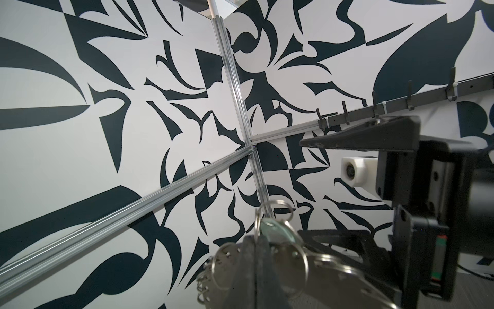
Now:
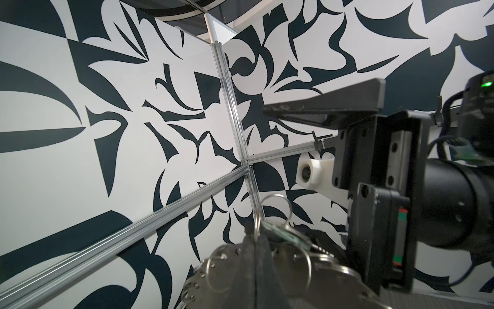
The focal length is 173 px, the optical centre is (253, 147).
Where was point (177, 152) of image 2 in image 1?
[181, 131]
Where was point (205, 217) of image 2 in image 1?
[211, 194]
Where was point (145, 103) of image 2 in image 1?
[147, 82]
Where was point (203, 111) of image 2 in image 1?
[205, 90]
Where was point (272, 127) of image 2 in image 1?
[275, 107]
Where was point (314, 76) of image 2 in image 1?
[320, 50]
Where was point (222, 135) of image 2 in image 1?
[226, 115]
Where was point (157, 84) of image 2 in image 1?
[157, 62]
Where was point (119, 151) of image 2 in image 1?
[124, 129]
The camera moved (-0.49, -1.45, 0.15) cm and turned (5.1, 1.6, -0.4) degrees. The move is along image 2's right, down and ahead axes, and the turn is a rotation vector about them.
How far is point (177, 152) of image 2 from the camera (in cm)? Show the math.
Match in image 1: (181, 131)
Lens distortion: small
Without the rotation = (181, 131) rotated by (-5.1, -1.6, 0.4) degrees = (176, 146)
Parallax in y = 146 - 152 = -6 px, too small to triangulate
Depth by eye ~ 51.2 cm
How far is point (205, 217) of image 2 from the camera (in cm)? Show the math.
Match in image 1: (211, 194)
Lens distortion: small
Without the rotation = (211, 194) rotated by (-5.1, -1.6, 0.4) degrees = (204, 211)
Parallax in y = 211 - 217 = -6 px, too small to triangulate
Depth by eye ~ 56.3 cm
